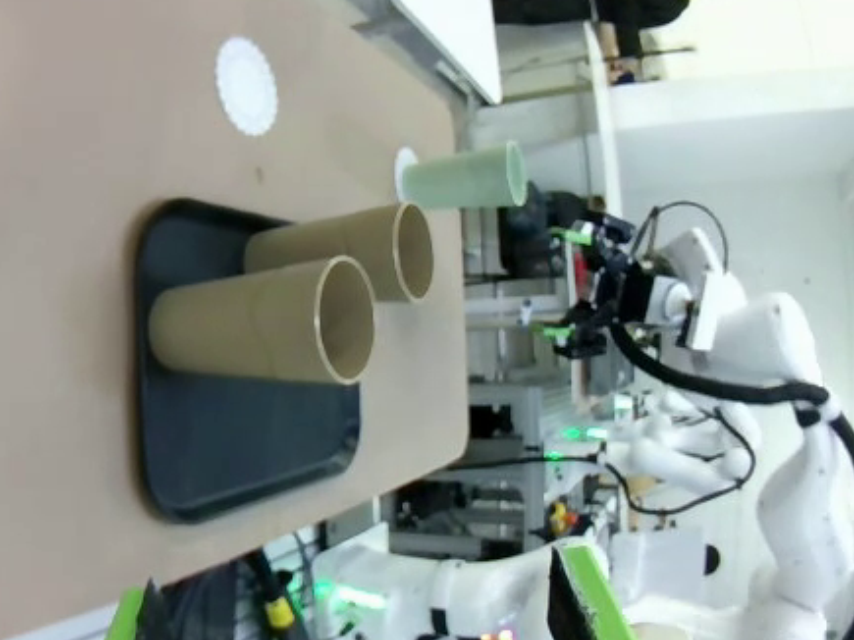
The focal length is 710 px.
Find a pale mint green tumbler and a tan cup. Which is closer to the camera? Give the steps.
Pale mint green tumbler: pixel (478, 177), depth: about 90.4 cm
Tan cup: pixel (295, 324), depth: about 45.5 cm
Comparison: 45.5 < 90.4
Closer to the camera: tan cup
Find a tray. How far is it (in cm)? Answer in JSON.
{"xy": [226, 442], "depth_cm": 61.1}
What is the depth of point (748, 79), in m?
3.138
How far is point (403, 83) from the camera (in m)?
0.965
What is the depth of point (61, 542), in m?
0.451
